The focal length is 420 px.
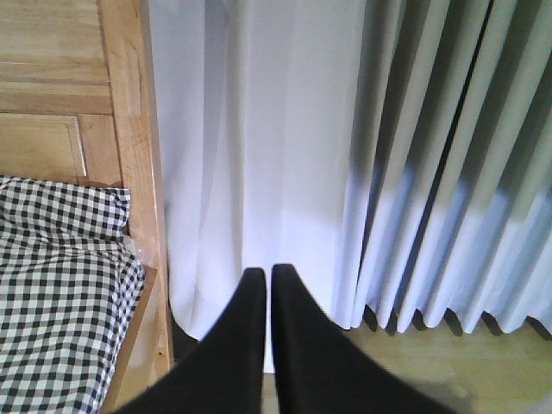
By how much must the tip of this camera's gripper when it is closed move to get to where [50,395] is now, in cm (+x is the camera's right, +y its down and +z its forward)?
(-27.1, 22.7, 41.7)

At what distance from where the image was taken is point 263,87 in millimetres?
829

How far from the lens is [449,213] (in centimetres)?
115.4

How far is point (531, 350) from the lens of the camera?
130.9 centimetres

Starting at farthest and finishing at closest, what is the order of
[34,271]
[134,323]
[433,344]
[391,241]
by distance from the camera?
[433,344]
[391,241]
[134,323]
[34,271]

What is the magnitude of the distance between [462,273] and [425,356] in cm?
26.8

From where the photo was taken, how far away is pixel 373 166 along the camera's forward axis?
3.462 feet

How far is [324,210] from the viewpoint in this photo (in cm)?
95.7

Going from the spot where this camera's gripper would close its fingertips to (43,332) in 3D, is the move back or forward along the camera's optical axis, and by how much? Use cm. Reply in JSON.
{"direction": "forward", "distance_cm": 48.8}

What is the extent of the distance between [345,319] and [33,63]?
3.372 feet

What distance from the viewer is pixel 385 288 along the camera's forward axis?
1.253 meters

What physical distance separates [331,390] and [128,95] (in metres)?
0.751

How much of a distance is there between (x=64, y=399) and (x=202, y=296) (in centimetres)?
47.1

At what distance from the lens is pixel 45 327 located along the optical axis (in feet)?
2.017

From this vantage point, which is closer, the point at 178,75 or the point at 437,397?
the point at 178,75

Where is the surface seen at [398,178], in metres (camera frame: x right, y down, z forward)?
(0.324, -0.027, 1.056)

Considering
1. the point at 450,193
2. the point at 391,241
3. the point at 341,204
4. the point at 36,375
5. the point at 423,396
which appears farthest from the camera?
the point at 391,241

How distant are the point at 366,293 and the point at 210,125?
2.239 feet

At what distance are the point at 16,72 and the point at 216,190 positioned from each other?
42.7cm

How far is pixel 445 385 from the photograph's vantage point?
118.9 centimetres

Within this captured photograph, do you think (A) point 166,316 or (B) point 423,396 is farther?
(A) point 166,316

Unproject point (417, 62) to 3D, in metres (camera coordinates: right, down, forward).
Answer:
(0.318, -0.269, 0.909)

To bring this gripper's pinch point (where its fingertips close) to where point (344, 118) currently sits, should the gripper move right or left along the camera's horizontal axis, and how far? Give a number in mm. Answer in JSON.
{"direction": "right", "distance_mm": 158}

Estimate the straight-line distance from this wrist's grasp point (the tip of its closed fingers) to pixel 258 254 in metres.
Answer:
0.850

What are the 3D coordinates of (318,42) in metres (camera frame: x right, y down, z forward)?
(0.098, -0.281, 0.818)

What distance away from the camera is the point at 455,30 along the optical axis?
0.916 metres

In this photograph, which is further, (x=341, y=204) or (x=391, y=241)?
(x=391, y=241)
